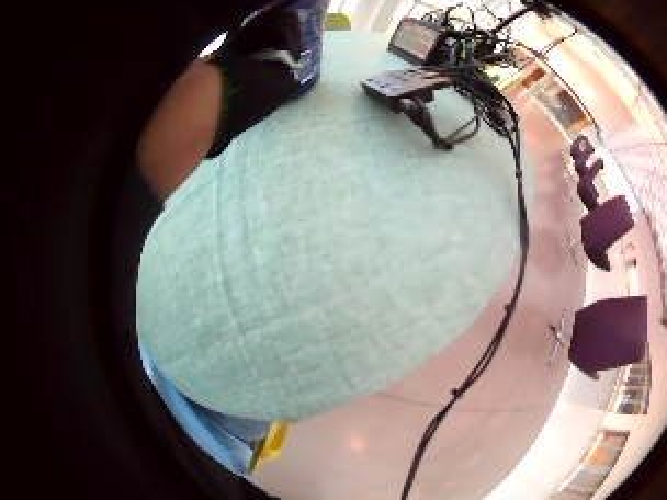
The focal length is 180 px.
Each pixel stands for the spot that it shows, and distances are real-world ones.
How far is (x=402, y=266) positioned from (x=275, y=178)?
0.115 m

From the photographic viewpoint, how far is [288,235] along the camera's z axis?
0.397 feet

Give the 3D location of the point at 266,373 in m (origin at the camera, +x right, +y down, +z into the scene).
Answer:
(-0.052, 0.080, 0.100)

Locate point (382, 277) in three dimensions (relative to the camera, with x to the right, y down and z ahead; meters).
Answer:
(0.031, 0.018, 0.112)

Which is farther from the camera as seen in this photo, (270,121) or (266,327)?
(270,121)

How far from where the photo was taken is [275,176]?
13.2 cm

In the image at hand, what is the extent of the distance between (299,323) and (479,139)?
27.2 centimetres

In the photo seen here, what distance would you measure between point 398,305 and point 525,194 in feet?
0.750

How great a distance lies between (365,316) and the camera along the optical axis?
4.20 inches

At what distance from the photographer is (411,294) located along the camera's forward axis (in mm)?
108

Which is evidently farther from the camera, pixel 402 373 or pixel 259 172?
pixel 259 172

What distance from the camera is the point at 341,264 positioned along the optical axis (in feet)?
0.377

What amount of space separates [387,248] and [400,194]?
45mm

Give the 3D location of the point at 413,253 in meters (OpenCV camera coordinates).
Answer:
(0.054, 0.002, 0.114)

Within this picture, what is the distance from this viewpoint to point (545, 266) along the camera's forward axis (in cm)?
10.0

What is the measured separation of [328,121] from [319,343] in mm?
181

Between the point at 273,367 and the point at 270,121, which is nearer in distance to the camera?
the point at 273,367

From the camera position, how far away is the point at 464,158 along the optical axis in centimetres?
13.4

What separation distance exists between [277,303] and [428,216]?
0.403ft

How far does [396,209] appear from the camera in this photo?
0.122 metres

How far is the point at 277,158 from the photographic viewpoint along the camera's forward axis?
0.136m
